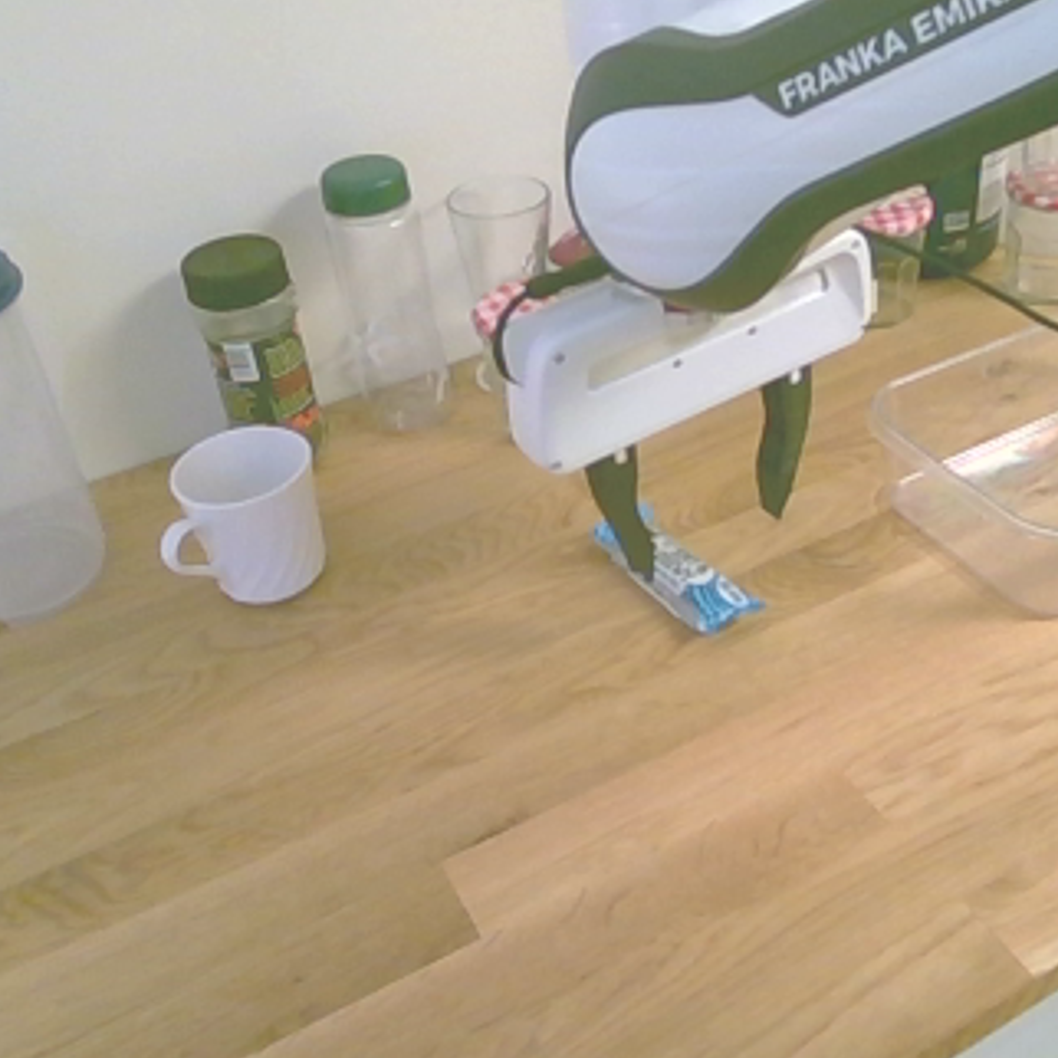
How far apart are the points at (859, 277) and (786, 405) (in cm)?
7.8
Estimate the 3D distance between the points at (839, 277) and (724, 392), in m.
0.082
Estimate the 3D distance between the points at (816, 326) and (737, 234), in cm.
24.5
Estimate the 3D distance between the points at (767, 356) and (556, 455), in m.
0.123
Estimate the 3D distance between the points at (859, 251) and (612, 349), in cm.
13.8
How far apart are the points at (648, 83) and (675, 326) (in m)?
0.204
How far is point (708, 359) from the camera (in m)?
0.628
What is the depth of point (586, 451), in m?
0.615
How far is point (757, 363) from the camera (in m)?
0.646
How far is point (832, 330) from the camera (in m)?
0.664
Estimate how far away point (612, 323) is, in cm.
58.6
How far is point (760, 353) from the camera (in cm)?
64.4
